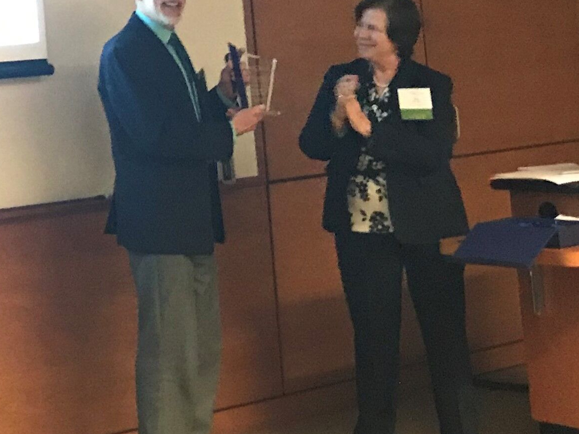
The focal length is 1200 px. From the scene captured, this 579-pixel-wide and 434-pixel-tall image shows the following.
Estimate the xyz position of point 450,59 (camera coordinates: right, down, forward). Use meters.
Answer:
(0.68, -0.66, 5.05)

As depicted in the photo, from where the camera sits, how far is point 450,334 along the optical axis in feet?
12.3

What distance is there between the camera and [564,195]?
3.66 m

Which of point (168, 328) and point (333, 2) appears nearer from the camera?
point (168, 328)

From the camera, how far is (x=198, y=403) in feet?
12.1

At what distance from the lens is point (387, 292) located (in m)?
3.74

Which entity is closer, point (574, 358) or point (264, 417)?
point (574, 358)

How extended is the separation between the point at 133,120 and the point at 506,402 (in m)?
1.98

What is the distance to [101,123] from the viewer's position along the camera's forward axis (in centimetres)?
418

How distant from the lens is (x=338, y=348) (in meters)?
4.76

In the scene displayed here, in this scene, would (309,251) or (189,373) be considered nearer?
(189,373)

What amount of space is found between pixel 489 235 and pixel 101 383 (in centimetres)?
156

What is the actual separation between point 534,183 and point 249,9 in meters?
1.39

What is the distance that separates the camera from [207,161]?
362 centimetres

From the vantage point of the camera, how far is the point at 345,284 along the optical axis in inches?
150

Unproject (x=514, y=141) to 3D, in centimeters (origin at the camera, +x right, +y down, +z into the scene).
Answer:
(98, -33, 522)

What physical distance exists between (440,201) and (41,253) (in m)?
1.38

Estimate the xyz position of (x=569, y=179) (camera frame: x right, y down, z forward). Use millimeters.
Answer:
(847, -113, 3631)

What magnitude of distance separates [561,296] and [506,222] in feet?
1.21

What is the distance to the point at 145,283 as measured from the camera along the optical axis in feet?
11.7

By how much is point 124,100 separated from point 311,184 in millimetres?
1335
